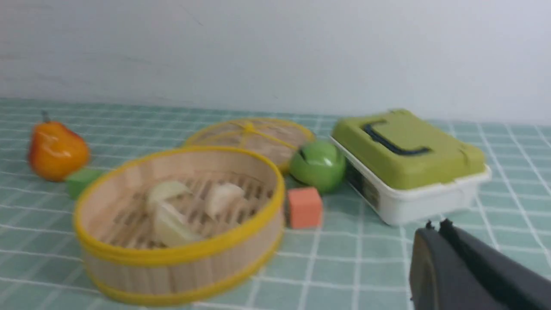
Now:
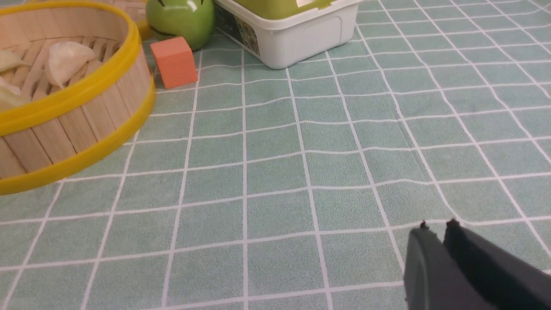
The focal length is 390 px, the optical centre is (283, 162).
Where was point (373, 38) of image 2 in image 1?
[492, 210]
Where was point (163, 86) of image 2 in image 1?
[291, 226]
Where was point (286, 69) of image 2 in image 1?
[401, 227]
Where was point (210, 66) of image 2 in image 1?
[333, 212]
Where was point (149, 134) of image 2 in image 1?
[271, 271]
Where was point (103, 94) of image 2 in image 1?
[248, 238]
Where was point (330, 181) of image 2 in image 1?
out of view
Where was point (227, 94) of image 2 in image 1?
[345, 244]
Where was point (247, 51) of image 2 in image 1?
[367, 203]
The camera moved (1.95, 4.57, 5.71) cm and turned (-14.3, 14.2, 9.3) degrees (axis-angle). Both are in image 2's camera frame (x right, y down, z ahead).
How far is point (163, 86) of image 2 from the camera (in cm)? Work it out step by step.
In image 1: (291, 226)
Lens distortion: small
Corrected for the turn = (291, 226) rotated by (14.3, -14.2, -9.3) degrees = (196, 134)
Parallax in y = 134 - 86 = 48 px
Pixels from centre = 134 - 162 = -28 px
Depth = (focal length × move down - pixels from centre × move ahead) / parallax = (390 × 4.57 - (-28) × 5.71) / 48 = (1782.3 - (-159.88)) / 48 = 1942.18 / 48 = 40.5 cm
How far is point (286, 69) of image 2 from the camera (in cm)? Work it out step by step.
In image 1: (401, 227)
Lens distortion: small
Corrected for the turn = (401, 227) rotated by (14.3, -14.2, -9.3) degrees = (301, 117)
Parallax in y = 117 - 69 = 48 px
Pixels from centre = 117 - 162 = -45 px
Depth = (focal length × move down - pixels from centre × move ahead) / parallax = (390 × 4.57 - (-45) × 5.71) / 48 = (1782.3 - (-256.95)) / 48 = 2039.25 / 48 = 42.5 cm
